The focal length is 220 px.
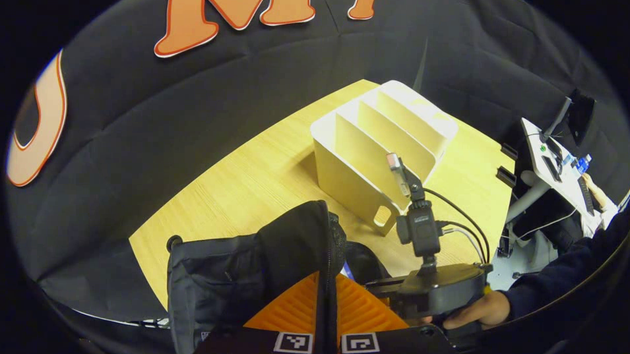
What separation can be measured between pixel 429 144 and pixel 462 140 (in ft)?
0.904

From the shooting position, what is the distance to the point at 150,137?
0.341 metres

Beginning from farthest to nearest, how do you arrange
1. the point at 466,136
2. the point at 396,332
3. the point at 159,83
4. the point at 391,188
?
the point at 466,136, the point at 391,188, the point at 159,83, the point at 396,332

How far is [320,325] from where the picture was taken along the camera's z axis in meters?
0.072

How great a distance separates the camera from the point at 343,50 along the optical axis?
563 millimetres

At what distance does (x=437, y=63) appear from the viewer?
730 mm

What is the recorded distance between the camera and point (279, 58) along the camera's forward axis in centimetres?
44.9

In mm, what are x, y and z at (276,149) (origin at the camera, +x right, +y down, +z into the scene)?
(-112, -90, 597)

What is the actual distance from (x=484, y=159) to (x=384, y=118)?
0.451 m

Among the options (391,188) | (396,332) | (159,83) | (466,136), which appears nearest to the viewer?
(396,332)

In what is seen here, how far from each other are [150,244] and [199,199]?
213 millimetres

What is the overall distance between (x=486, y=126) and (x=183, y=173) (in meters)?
1.495

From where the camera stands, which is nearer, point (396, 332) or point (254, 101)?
point (396, 332)

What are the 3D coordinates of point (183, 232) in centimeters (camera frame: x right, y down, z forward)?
(-33.5, 15.1, 44.2)

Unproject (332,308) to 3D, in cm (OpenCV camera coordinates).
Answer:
(0.8, 7.6, 8.7)

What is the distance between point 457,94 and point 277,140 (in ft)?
3.348

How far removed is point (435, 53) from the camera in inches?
26.43

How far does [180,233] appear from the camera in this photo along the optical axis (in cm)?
44.0

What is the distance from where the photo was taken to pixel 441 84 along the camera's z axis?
0.860 metres

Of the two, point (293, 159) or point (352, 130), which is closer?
point (352, 130)

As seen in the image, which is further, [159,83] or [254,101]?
[254,101]

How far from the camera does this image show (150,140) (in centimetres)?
34.3

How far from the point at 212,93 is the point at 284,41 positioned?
225 mm
